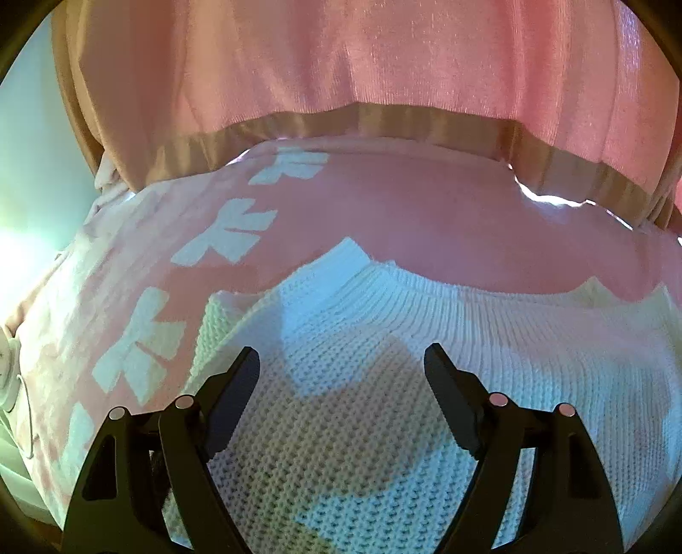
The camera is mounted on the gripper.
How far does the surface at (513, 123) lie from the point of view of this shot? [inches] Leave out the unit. 9.2
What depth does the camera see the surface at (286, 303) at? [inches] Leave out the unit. 5.9
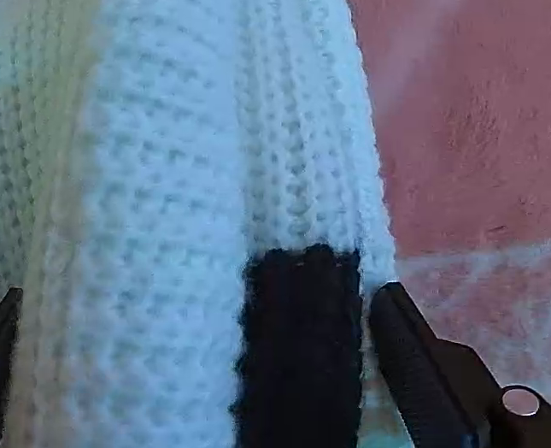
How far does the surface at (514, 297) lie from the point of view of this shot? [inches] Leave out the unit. 4.4
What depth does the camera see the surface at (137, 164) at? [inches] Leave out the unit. 3.3
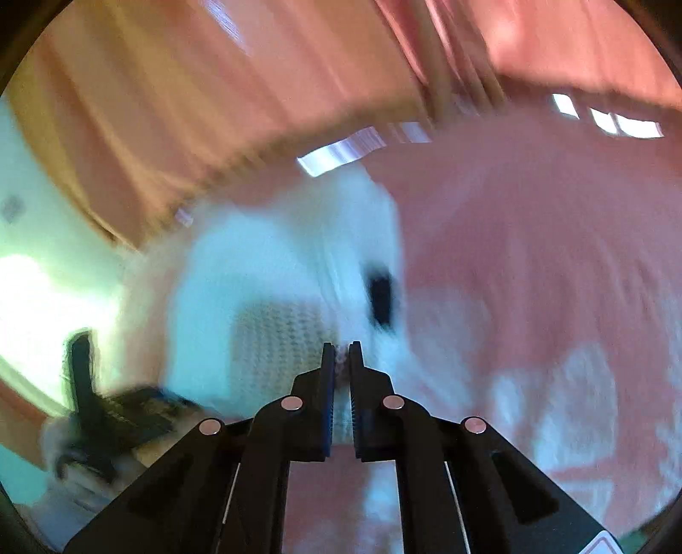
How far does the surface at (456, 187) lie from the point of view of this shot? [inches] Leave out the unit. 9.0
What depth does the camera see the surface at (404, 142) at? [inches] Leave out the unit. 12.9
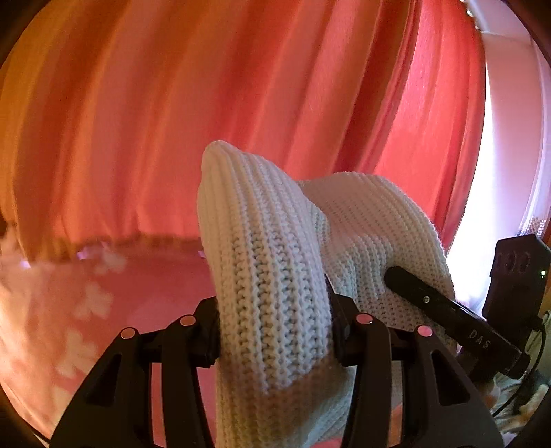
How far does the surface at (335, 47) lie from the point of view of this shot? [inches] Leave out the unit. 13.2
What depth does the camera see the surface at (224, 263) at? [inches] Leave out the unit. 3.8
